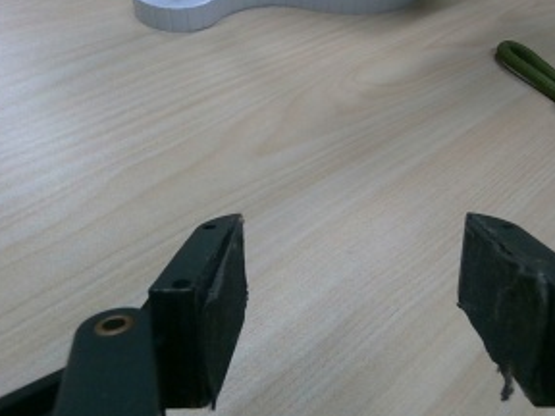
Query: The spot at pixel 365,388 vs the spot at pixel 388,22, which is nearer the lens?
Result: spot at pixel 365,388
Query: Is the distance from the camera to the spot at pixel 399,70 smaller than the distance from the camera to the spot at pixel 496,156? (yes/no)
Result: No
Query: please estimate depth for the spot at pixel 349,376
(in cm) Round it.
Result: 14
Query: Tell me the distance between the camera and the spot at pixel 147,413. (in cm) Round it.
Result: 5
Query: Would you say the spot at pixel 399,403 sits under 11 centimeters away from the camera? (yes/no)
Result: No
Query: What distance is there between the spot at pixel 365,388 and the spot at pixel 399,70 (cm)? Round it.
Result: 20
